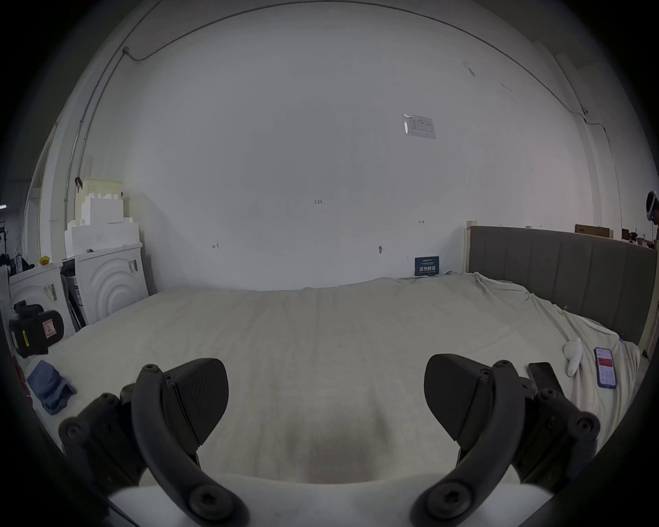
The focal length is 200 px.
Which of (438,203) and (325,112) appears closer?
(325,112)

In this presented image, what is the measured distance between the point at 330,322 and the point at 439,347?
0.34 metres

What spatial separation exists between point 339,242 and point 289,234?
283 mm

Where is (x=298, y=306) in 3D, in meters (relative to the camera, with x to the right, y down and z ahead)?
(-0.127, 0.175, 0.782)

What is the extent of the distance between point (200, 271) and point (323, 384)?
1.11 m

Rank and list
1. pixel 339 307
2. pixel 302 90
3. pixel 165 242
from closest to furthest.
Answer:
pixel 339 307 → pixel 302 90 → pixel 165 242

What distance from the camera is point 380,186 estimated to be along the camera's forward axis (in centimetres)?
104.6

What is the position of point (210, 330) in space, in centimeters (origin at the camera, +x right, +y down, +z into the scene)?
(-39.9, 22.6, 56.1)

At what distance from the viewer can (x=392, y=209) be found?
1072 millimetres

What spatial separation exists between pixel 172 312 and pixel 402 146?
1501 mm

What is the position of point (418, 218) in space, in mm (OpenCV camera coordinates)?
(532, -271, 1085)

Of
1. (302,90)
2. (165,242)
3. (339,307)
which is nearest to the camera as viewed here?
(339,307)

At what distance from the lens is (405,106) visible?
0.95 m

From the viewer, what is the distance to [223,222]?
3.425 ft

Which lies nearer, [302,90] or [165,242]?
[302,90]

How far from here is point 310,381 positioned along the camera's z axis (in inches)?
14.28

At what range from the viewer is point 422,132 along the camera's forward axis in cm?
98.7

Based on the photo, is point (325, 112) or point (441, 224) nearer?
point (325, 112)

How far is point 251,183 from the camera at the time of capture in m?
1.01

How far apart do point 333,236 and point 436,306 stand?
65.0 cm

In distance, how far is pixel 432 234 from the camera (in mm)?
1105

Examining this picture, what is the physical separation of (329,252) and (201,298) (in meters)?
0.74

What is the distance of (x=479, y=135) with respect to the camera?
98.3 centimetres
